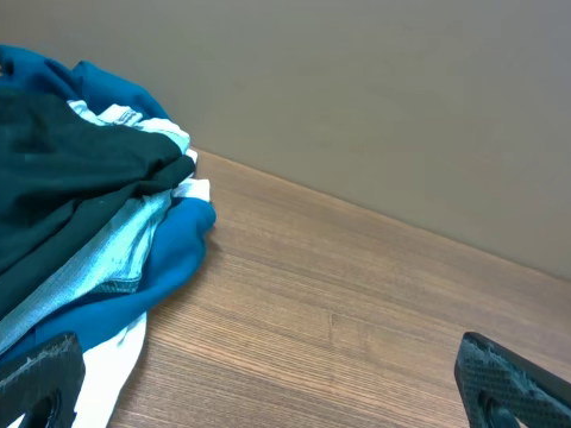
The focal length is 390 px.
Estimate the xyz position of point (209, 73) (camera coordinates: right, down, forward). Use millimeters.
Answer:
(-110, -205, 558)

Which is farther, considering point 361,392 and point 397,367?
point 397,367

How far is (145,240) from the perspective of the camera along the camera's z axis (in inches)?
12.31

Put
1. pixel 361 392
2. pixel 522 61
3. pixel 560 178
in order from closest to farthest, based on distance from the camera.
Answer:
1. pixel 361 392
2. pixel 522 61
3. pixel 560 178

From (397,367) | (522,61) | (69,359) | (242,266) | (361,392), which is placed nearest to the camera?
(69,359)

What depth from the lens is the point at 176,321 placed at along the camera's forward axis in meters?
0.31

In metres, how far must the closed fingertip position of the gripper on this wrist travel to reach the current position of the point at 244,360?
0.23

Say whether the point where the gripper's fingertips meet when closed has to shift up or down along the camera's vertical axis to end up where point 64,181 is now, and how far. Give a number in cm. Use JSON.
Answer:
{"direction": "up", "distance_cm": 6.1}

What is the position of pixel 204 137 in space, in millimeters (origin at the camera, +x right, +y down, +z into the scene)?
(-130, -122, 610)

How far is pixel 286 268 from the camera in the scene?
16.80 inches

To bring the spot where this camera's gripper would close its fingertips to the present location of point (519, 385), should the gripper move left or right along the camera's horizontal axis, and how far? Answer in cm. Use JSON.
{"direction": "right", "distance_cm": 4.8}

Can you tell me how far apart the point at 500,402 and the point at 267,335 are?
0.27m

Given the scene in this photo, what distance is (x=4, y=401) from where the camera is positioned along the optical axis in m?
0.07

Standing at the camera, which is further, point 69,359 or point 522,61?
point 522,61

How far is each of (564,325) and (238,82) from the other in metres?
0.57

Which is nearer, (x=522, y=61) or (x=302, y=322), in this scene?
(x=302, y=322)

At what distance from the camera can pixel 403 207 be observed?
0.64 metres

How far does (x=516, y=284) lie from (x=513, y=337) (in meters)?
0.15

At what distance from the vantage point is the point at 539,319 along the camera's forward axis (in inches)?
20.85

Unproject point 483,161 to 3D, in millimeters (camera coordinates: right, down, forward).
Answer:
(296, -79, 586)

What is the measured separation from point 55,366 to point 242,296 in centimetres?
28.5

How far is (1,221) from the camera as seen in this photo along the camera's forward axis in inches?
10.21

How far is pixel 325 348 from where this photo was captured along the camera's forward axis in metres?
0.34

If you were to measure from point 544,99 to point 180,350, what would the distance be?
0.56 m

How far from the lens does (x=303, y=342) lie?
0.34 meters

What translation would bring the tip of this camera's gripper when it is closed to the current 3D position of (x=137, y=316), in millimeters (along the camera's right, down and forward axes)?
(-105, 42, 184)

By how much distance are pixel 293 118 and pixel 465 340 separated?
518 mm
